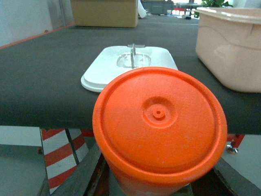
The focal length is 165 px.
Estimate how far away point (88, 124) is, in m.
0.347
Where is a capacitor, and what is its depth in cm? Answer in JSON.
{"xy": [159, 130], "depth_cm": 6.0}
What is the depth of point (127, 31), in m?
1.060
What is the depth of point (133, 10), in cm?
115.8
